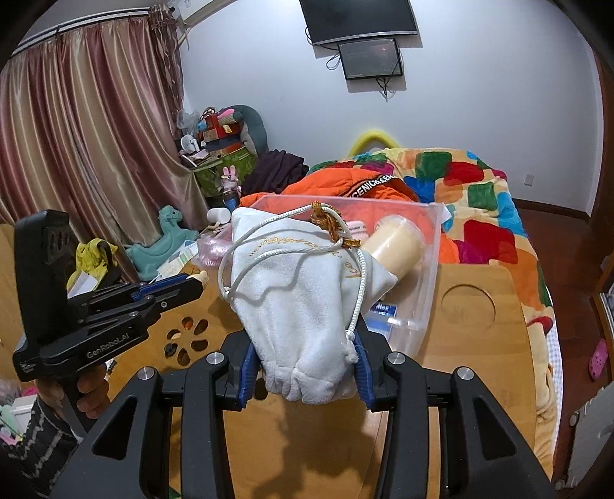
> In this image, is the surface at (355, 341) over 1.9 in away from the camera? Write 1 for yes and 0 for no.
1
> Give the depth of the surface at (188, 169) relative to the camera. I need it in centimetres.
~171.8 cm
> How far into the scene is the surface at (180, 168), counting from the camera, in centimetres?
~168.4 cm
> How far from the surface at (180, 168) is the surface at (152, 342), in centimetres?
~182.4 cm
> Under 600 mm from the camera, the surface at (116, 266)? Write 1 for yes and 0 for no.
0
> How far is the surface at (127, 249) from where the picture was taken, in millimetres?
~1392 mm
